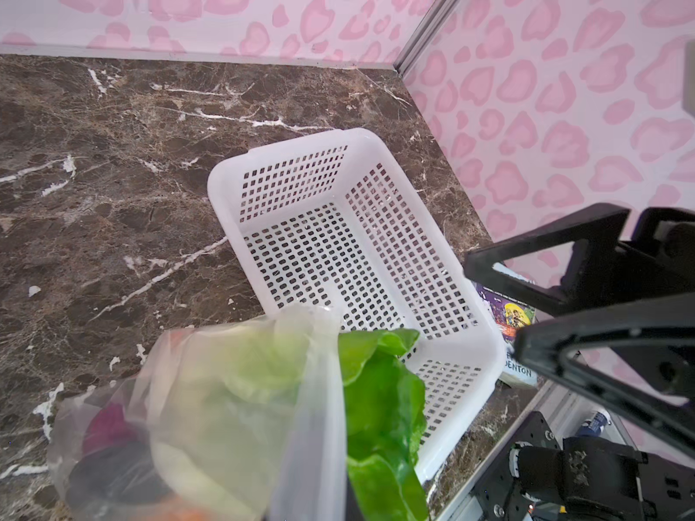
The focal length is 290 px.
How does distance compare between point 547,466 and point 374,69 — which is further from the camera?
point 374,69

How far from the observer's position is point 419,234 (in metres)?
0.422

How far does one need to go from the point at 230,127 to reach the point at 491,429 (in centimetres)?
59.5

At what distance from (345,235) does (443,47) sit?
1.758ft

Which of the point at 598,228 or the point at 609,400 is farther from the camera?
the point at 598,228

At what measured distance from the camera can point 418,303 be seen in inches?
17.86

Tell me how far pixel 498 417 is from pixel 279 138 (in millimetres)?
552

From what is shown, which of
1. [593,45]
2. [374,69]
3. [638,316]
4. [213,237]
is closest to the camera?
[638,316]

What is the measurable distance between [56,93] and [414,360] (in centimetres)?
57.6

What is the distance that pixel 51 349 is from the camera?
0.799ft

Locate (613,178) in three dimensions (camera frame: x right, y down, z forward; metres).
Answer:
(0.462, -0.135, 0.579)

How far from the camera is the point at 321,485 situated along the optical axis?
0.065 metres

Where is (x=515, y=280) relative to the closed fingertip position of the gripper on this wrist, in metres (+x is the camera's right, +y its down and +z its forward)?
(0.109, -0.040, 0.091)

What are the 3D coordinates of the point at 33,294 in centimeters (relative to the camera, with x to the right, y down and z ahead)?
(-30.8, 3.1, 24.9)

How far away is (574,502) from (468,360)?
0.567 feet

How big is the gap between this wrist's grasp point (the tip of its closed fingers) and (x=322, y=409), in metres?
0.028

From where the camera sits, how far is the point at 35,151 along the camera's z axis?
0.942 feet

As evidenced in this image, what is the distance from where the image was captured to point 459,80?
27.61 inches

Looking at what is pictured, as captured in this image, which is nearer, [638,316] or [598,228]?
[638,316]

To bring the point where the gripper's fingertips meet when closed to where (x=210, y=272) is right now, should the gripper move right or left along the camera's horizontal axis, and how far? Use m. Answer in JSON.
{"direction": "left", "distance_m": 0.158}

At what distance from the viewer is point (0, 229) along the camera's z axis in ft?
0.821

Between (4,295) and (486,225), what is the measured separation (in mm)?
843

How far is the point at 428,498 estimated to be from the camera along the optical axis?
15.38 inches

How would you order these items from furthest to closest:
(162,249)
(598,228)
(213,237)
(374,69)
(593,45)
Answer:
(374,69) > (593,45) > (213,237) > (162,249) > (598,228)

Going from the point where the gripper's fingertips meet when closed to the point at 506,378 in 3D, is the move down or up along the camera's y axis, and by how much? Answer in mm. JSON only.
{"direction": "down", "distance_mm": 131}

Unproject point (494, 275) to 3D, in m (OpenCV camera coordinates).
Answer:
(0.084, 0.008, 0.183)

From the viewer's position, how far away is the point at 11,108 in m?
0.288
